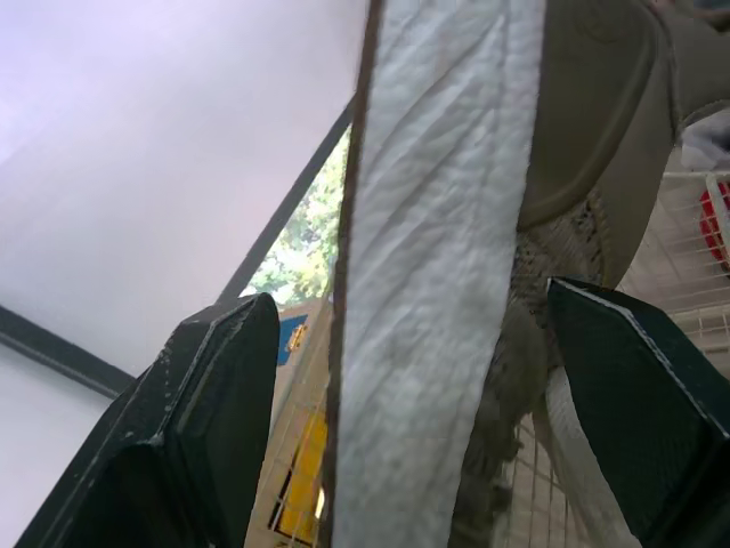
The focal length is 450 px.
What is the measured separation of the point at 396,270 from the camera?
83mm

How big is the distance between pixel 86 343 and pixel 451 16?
708 millimetres

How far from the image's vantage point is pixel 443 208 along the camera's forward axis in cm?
8.4

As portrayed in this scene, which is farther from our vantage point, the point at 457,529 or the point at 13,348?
the point at 13,348

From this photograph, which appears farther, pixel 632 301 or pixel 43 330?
pixel 43 330

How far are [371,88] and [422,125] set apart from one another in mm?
12

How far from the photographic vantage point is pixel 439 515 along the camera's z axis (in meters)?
0.080

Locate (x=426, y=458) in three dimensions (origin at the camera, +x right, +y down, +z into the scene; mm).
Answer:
(10, 33, 79)

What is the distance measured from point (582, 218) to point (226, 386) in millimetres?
86

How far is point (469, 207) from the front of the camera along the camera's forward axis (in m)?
0.085

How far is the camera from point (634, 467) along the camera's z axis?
0.233ft

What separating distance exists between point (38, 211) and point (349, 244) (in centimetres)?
69.0

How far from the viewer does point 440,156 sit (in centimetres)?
8.3

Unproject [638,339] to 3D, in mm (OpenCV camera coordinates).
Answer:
(42, 11, 70)

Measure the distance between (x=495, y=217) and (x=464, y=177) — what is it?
1.0 centimetres

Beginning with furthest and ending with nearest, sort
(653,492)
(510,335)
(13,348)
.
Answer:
(13,348) > (510,335) > (653,492)

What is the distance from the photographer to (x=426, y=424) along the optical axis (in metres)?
0.080

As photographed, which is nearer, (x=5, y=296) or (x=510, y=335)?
(x=510, y=335)

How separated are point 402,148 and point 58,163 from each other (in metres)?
0.711

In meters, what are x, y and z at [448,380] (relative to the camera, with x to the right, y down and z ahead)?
(0.015, 0.020, 0.082)

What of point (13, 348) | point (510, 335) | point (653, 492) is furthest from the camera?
point (13, 348)

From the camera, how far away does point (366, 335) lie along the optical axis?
3.25 inches

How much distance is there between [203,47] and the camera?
2.536 ft
